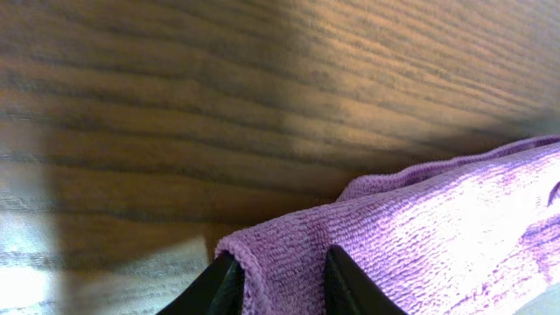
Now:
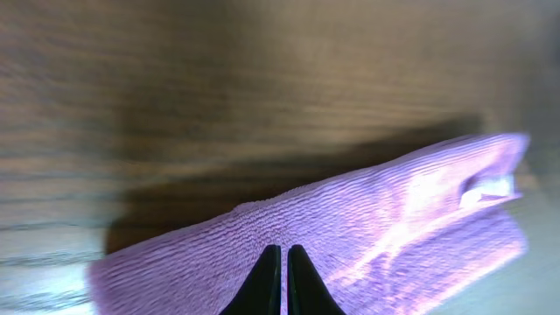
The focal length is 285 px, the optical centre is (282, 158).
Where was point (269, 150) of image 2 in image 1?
[387, 119]
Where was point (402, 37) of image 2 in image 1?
[514, 18]
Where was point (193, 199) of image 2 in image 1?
[312, 162]
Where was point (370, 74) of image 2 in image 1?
[482, 54]
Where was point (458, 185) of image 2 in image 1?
[551, 186]
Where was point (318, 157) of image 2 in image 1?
[427, 136]
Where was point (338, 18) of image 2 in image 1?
out of view
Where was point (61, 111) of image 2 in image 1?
[192, 27]
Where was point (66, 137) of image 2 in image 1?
[193, 62]
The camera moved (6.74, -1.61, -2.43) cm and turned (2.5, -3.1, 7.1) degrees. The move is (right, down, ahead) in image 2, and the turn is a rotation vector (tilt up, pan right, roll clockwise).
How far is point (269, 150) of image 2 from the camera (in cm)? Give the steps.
In image 1: (387, 119)
Lens distortion: small
Without the rotation = (387, 119) rotated by (-2.5, 3.1, -7.1) degrees = (399, 117)
Shift in x = 399 - 269 = 130 px
Pixels from centre = 399 - 282 = 117 px
Depth = (focal length * move right - pixels from centre * move ahead) / shift = (285 * 6.74 - 117 * (-2.43)) / 130 = (1920.9 - (-284.31)) / 130 = 2205.21 / 130 = 17.0 cm
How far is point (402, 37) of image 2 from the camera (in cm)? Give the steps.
In image 1: (514, 18)
Lens distortion: small
Without the rotation = (514, 18) rotated by (-2.5, 3.1, -7.1) degrees = (516, -2)
Shift in x = 516 - 402 = 114 px
Pixels from centre = 516 - 282 = 234 px
Depth = (focal length * move right - pixels from centre * move ahead) / shift = (285 * 6.74 - 234 * (-2.43)) / 114 = (1920.9 - (-568.62)) / 114 = 2489.52 / 114 = 21.8 cm
